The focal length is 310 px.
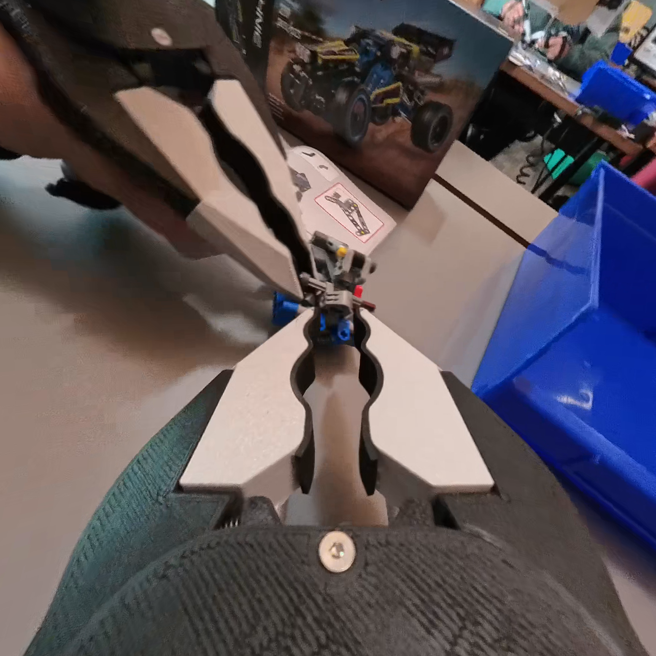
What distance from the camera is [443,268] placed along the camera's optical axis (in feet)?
0.97

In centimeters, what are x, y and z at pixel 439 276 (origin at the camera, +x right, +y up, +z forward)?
(10.5, 4.8, 28.7)

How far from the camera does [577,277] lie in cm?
16.9

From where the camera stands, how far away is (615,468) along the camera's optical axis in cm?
15.6

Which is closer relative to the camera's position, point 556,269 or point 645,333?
point 556,269

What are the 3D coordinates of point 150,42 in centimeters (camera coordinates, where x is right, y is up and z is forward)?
(-6.5, 10.5, 11.8)

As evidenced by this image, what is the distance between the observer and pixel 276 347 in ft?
0.34

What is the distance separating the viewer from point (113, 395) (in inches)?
5.82

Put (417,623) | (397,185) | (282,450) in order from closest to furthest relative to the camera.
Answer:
1. (417,623)
2. (282,450)
3. (397,185)

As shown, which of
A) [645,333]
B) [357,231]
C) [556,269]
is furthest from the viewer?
[645,333]

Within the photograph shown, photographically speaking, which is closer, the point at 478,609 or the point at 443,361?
the point at 478,609

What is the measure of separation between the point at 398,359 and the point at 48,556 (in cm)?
14.5

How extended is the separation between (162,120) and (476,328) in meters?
0.25

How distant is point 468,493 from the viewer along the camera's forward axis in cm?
6.1

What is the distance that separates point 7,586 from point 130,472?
0.10m

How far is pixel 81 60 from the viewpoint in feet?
0.34

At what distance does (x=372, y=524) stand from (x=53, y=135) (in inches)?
8.80

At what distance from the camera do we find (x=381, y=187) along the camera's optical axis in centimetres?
32.9

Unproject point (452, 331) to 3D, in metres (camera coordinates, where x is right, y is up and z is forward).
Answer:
(0.103, -0.004, 0.250)

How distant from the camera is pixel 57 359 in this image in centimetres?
14.9

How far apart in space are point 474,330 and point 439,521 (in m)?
0.23

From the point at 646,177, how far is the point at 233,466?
0.49 m

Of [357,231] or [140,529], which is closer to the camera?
[140,529]
